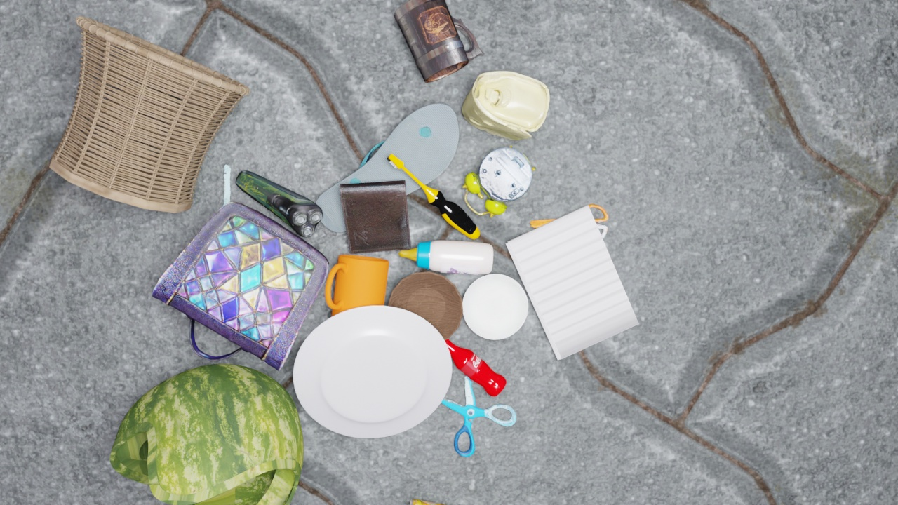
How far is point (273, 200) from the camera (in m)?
0.954
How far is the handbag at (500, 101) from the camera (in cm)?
95.8
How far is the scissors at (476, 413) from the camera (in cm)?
104.0
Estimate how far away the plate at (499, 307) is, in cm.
102.2
